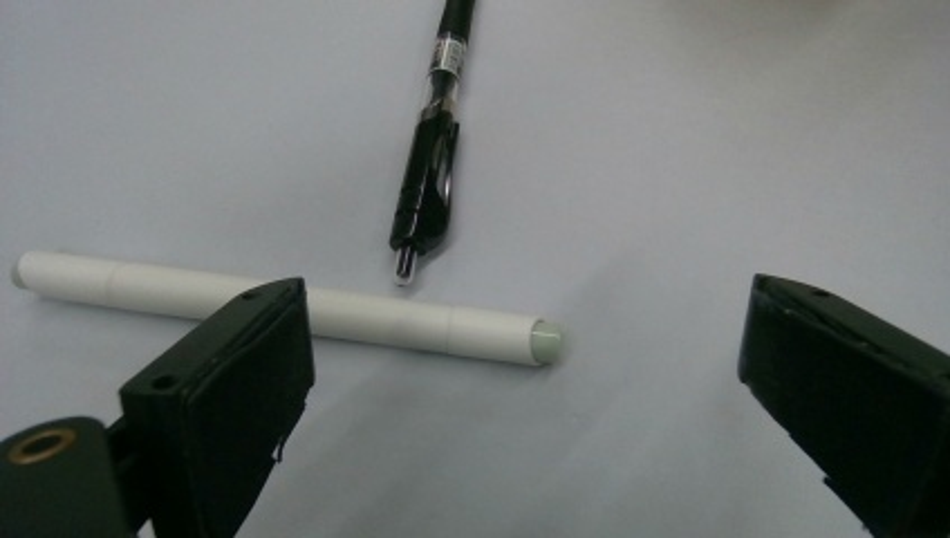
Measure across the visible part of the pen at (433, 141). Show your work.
Physical size ≈ 1.4 cm
Edge pixels: (412, 137), (456, 146)
Size in pixels = √((456 - 412)² + (146 - 137)²) = 45 px
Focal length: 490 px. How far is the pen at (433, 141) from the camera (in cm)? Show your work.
Depth = focal length · physical size / size in pixels = 490 · 1.4 / 45 = 15.2 cm
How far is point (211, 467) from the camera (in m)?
0.06
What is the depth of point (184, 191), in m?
0.15
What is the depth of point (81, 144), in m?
0.16
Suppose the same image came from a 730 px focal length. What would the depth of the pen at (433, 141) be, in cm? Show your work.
Depth = focal length · physical size / size in pixels = 730 · 1.4 / 45 = 22.7 cm
